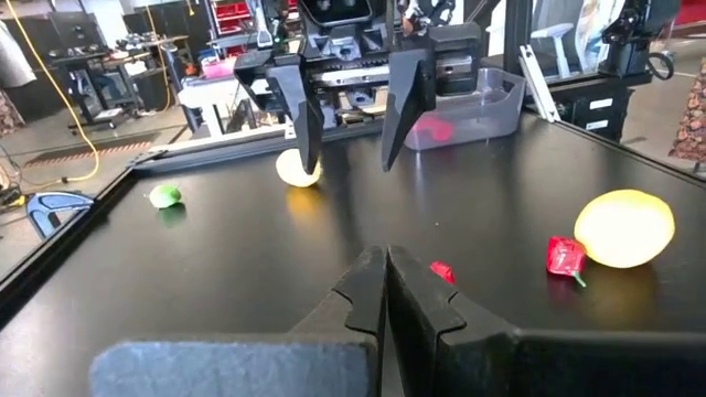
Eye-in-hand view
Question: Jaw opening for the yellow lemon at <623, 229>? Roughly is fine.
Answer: 6 centimeters

